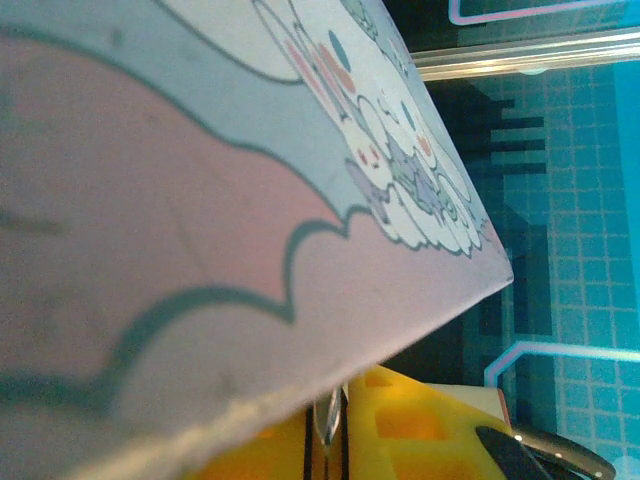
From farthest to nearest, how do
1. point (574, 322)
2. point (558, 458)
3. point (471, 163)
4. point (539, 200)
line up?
point (471, 163)
point (539, 200)
point (574, 322)
point (558, 458)

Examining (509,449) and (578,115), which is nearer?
(509,449)

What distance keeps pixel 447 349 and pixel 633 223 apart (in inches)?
13.47

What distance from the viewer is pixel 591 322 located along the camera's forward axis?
1.871 feet

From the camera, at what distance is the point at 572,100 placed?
662 millimetres

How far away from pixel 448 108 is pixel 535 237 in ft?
0.926

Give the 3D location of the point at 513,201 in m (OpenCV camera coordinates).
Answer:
(0.324, -0.064, 0.649)

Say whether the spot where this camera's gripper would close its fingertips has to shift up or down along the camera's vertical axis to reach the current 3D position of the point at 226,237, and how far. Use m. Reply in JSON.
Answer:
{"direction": "up", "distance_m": 0.035}

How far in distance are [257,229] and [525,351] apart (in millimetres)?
640

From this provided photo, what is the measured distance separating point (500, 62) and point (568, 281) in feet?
1.311

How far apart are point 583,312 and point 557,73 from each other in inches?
16.38

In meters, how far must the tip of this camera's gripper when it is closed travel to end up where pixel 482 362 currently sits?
0.584

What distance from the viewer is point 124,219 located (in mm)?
45

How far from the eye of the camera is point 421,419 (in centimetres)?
7.0

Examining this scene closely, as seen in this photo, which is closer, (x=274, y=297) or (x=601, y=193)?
(x=274, y=297)

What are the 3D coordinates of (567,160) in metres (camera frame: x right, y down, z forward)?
(0.411, -0.131, 0.641)

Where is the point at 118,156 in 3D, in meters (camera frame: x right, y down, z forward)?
(-0.025, -0.010, 0.047)

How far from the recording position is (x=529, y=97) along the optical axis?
0.684 metres

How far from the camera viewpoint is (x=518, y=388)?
575 mm

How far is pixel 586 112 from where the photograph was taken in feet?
2.135

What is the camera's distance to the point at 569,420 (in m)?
0.547

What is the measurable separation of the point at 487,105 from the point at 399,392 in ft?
2.443

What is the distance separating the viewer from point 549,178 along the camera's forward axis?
0.642 m

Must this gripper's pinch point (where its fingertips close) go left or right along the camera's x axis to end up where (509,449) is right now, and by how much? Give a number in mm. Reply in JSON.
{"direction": "right", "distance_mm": 26}

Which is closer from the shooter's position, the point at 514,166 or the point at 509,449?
the point at 509,449

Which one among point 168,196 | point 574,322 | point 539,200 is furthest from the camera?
point 539,200

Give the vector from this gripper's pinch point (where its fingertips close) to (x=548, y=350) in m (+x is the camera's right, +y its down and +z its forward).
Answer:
(0.341, 0.132, 0.484)
